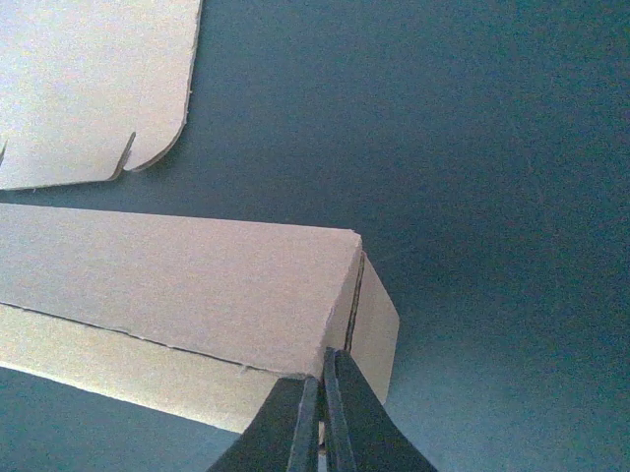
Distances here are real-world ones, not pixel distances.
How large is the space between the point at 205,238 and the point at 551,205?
0.835 feet

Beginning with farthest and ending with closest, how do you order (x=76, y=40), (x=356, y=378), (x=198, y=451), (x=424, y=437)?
(x=76, y=40) > (x=198, y=451) > (x=424, y=437) > (x=356, y=378)

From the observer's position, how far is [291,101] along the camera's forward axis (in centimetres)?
36.4

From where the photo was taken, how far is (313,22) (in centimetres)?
38.4

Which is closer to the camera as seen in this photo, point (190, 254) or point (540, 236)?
point (190, 254)

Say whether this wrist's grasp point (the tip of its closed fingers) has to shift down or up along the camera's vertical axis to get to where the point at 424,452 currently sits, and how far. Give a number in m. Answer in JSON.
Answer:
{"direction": "down", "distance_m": 0.113}

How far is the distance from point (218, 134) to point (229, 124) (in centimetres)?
1.5

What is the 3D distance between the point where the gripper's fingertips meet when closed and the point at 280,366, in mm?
11

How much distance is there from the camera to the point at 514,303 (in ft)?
0.881

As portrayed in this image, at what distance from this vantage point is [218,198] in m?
0.358

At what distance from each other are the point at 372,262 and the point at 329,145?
113 mm

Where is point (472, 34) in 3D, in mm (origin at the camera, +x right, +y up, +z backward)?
(141, 177, -333)

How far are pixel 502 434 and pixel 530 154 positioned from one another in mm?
202

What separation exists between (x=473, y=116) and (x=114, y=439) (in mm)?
401

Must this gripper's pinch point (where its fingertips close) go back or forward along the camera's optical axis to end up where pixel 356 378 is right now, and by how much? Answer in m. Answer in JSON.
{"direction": "back", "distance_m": 0.020}

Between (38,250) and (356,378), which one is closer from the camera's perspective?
(356,378)

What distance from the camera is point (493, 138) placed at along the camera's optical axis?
0.996 ft

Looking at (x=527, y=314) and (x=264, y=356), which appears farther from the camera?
(x=527, y=314)

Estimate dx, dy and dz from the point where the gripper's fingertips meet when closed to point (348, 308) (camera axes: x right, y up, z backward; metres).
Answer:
(0.010, 0.010, -0.033)

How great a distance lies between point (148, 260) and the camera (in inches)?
5.65

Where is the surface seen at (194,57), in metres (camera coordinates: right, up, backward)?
(-0.126, 0.194, -0.412)

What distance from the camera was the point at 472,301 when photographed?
0.906 feet

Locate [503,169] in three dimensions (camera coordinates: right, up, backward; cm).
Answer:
(14.8, 5.2, -29.5)

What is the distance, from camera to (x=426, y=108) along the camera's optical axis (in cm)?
32.6

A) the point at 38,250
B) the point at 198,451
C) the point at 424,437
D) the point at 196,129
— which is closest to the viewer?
the point at 38,250

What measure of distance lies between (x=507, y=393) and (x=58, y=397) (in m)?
0.373

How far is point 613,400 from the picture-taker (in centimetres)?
23.9
